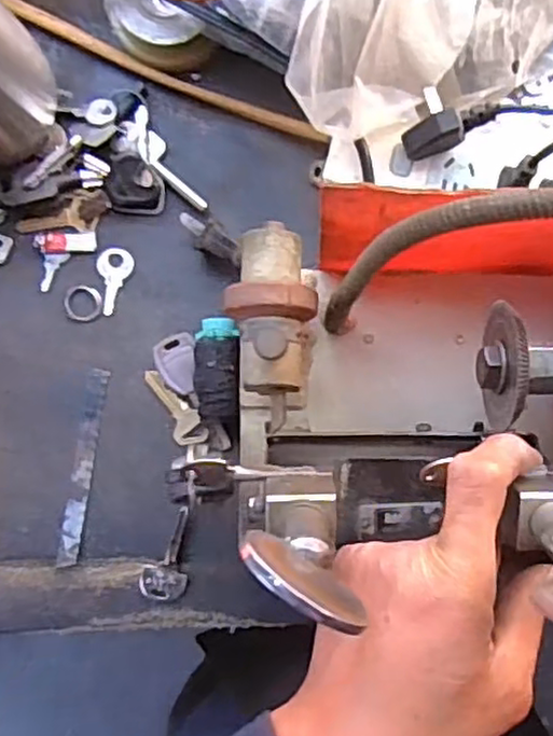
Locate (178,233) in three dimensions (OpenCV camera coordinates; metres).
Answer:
(-0.055, -0.077, 0.443)

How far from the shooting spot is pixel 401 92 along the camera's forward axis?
15.52 inches

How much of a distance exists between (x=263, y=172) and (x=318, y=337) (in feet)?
0.38

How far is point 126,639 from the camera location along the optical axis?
1.20 meters

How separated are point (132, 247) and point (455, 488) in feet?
0.82

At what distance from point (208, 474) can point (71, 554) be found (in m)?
0.15

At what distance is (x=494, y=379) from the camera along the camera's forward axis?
31.2 centimetres

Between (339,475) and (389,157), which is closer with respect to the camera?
(339,475)

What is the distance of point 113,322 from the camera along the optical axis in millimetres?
436

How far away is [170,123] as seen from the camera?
1.461 ft

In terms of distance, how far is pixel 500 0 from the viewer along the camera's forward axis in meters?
0.39

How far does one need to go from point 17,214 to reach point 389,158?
8.26 inches

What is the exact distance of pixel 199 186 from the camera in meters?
0.44

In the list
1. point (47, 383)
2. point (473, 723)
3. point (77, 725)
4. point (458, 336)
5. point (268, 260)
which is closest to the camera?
point (473, 723)

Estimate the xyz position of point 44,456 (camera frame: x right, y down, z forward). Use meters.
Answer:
(-0.126, 0.049, 0.426)

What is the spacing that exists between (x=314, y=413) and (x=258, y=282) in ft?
0.34

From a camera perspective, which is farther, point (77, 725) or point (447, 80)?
point (77, 725)

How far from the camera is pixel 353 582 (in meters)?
0.29

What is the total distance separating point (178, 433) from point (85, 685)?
2.933 feet

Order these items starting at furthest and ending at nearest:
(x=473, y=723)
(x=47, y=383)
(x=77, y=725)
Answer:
1. (x=77, y=725)
2. (x=47, y=383)
3. (x=473, y=723)

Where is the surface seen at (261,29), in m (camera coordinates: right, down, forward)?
(-0.006, -0.170, 0.389)

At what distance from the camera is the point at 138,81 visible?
1.465 feet
